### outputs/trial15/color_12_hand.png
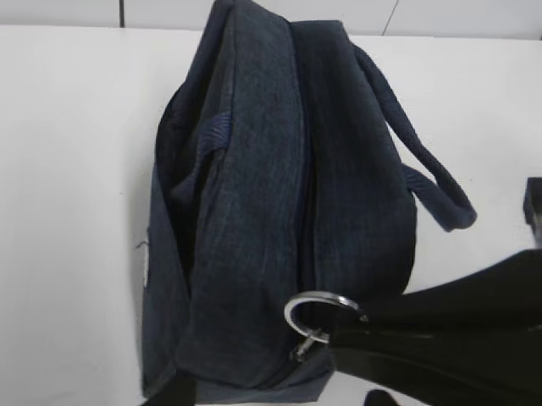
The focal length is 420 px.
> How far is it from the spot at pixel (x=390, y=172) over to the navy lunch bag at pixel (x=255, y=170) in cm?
6.2
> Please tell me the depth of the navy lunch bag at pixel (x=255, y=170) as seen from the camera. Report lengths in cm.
17.7
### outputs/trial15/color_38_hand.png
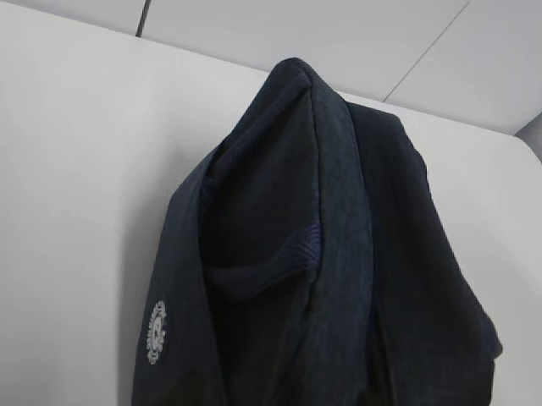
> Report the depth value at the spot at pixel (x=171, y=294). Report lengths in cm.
24.4
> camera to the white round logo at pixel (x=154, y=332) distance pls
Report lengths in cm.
24.9
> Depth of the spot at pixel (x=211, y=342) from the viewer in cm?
20.0
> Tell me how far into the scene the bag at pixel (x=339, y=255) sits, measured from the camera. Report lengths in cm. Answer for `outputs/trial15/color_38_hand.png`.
17.3
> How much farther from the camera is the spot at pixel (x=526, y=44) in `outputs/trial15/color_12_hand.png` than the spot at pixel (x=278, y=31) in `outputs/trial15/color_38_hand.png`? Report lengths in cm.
24.0
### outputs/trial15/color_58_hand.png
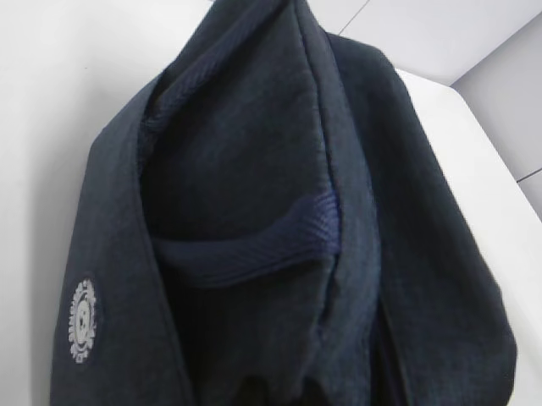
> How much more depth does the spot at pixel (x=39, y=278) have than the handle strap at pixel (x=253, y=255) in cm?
10.7
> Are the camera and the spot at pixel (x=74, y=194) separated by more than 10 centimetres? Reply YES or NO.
YES.
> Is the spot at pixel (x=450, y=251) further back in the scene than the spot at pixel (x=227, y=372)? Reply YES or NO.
YES.
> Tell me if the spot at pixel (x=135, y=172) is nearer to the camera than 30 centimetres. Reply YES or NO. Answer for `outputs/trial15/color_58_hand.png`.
YES.
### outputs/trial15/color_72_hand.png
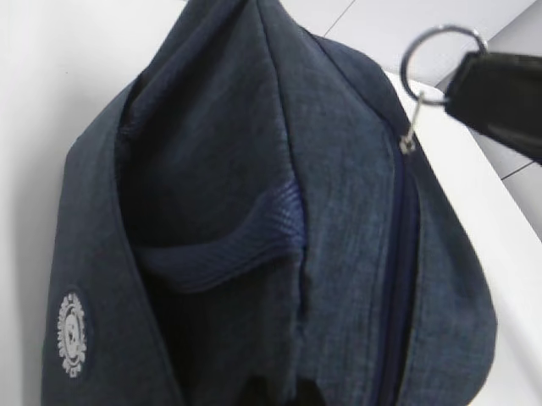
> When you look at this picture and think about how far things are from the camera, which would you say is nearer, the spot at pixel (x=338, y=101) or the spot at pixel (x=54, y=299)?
spot at pixel (x=338, y=101)
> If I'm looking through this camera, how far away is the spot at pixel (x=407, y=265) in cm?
15.0
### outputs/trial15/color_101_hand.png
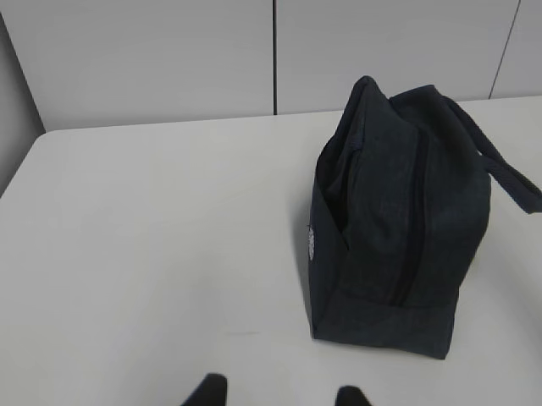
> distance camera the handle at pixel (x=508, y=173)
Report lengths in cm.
31.1
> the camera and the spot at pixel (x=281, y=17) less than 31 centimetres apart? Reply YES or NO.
NO.
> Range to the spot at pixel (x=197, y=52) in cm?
64.8
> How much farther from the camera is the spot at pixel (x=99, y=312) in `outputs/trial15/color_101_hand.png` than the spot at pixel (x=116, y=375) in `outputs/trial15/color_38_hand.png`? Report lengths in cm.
14.6
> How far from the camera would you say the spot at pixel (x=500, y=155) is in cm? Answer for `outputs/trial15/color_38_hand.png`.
78.3
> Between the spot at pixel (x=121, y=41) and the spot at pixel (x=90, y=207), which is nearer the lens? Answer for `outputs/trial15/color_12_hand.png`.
spot at pixel (x=90, y=207)
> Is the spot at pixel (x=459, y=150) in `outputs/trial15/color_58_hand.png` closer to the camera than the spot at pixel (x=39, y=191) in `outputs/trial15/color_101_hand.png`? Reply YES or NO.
NO.
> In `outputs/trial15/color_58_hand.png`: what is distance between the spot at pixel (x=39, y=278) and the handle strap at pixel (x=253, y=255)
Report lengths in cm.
16.8
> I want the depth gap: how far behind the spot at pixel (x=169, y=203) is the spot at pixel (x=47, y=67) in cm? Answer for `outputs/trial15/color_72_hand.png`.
15.6
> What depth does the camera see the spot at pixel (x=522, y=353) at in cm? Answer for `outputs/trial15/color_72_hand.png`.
54.1
